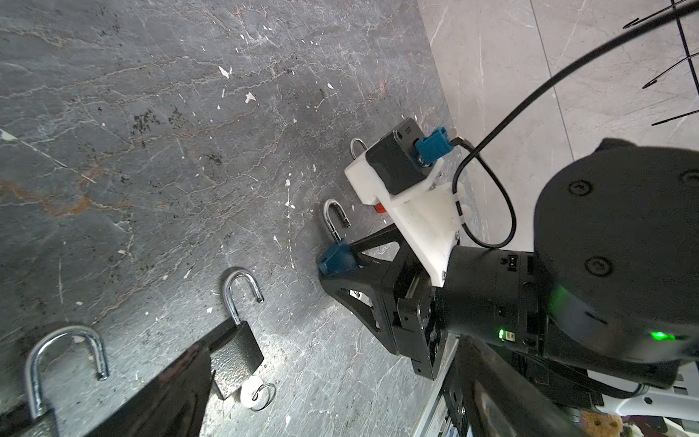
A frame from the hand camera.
The depth of the surface at [528, 84] is 55.1 centimetres.
Weighing the surface at [272, 426] against the surface at [340, 382] for camera distance, the nearer is the surface at [272, 426].
The camera is separated from the surface at [415, 297] by 16.7 centimetres.
In the real scene, the surface at [340, 382] and the surface at [65, 184] are separated by 23.1 centimetres, point to point.
Comparing the surface at [65, 184] and the surface at [127, 94], the smaller distance from the camera belongs to the surface at [65, 184].
